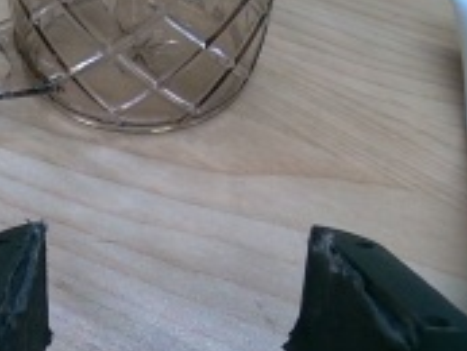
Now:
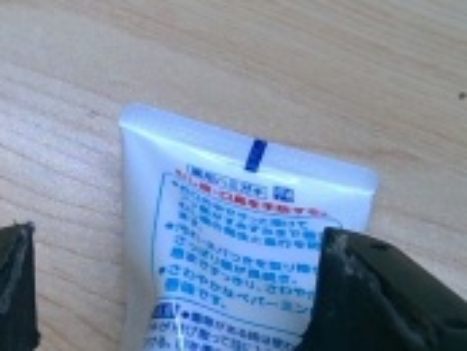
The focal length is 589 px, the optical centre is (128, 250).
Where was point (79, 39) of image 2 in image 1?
out of view
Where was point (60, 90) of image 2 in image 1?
[366, 0]
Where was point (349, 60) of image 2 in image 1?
out of view
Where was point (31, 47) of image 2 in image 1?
out of view
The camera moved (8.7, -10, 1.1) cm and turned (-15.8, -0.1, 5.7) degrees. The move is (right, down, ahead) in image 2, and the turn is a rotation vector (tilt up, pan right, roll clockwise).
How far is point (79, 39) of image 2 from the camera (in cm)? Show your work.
In image 1: out of view, so can't triangulate
Estimated depth ≈ 16.0 cm
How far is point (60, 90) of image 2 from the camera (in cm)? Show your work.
In image 1: (366, 0)
Lens distortion: small
With the camera's turn undone = (366, 0) rotated by (15.8, 0.1, -5.7) degrees = (372, -253)
Disparity in y = -253 − 90 = -343 px
Pixels from centre = -253 − 250 = -503 px
Depth = (focal length × move down − pixels from centre × move ahead) ÷ disparity = (589 × (-10) − (-503) × 1.1) ÷ (-343) = (-5890 − (-553.3)) ÷ (-343) = -5336.7 ÷ (-343) = 15.6 cm
